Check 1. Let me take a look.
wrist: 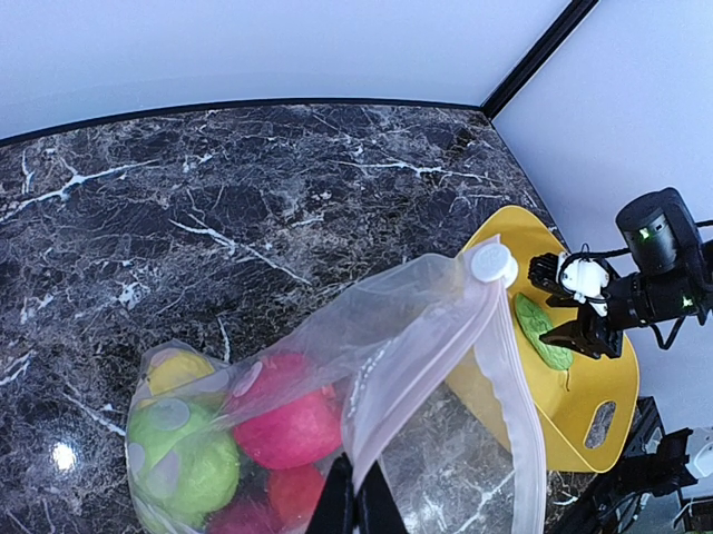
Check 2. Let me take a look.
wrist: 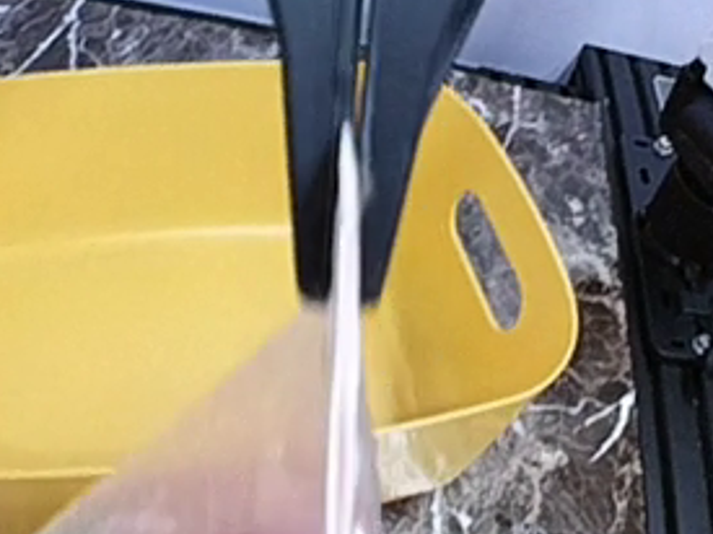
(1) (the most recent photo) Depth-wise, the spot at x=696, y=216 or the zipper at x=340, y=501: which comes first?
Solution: Between the spot at x=696, y=216 and the zipper at x=340, y=501, the lens is nearest to the zipper at x=340, y=501.
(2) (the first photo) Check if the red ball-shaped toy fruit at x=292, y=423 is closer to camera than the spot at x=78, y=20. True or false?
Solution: true
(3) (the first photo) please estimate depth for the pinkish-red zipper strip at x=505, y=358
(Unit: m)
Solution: Along the camera's viewing axis, the pinkish-red zipper strip at x=505, y=358 is 0.129 meters out.
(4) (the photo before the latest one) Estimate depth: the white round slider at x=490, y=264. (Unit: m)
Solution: The estimated depth of the white round slider at x=490, y=264 from the camera is 0.132 meters.
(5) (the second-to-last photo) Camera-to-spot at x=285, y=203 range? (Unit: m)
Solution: From where the picture was taken, the spot at x=285, y=203 is about 0.449 meters away.
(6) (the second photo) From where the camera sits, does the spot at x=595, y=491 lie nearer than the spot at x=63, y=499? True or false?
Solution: false
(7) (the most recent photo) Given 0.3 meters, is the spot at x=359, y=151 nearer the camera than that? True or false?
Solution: true
